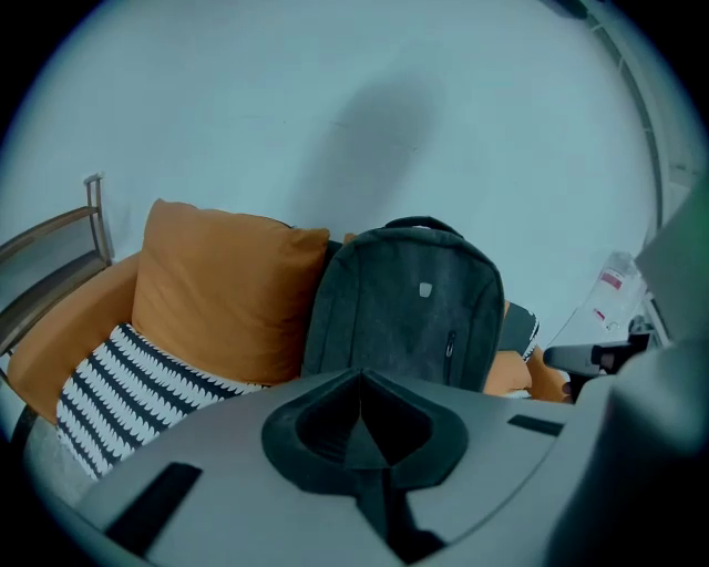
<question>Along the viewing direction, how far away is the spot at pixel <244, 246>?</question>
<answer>282mm</answer>
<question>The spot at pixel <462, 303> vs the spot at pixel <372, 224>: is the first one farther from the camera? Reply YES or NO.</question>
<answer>NO</answer>
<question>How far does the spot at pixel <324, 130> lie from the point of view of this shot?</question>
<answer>306mm</answer>
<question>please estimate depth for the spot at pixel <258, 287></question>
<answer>286mm</answer>
